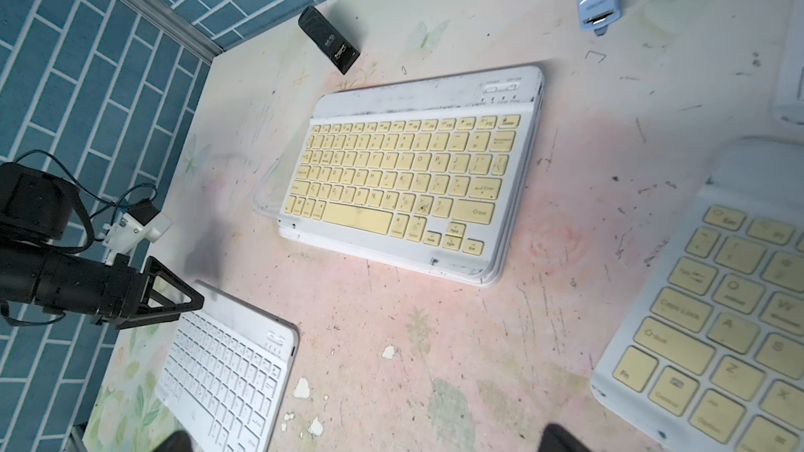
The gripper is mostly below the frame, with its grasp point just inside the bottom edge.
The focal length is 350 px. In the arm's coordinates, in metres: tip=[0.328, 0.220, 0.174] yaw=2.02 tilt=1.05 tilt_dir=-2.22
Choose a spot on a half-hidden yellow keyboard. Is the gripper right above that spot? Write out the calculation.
Half-hidden yellow keyboard: at (746, 323)
Spot straight below the gripper: (525, 425)
Error right in the picture ~ 0.108 m
Error up in the picture ~ 0.044 m
Picture right, in the arm's axes = (cos(yaw), sin(yaw)) = (cos(2.02), sin(2.02)) = (-0.434, 0.901)
Picture up, in the arm's axes = (-sin(yaw), cos(yaw)) = (-0.901, -0.434)
Move = error right * picture right + error up * picture up = 0.108 * (-0.434, 0.901) + 0.044 * (-0.901, -0.434) = (-0.087, 0.078) m
Target = tip + move = (0.328, 0.220) + (-0.087, 0.078) = (0.241, 0.298) m
Length of the move = sqrt((-0.087)**2 + 0.078**2) = 0.117 m
Lined up (within 0.02 m)? 0.117 >= 0.02, so no
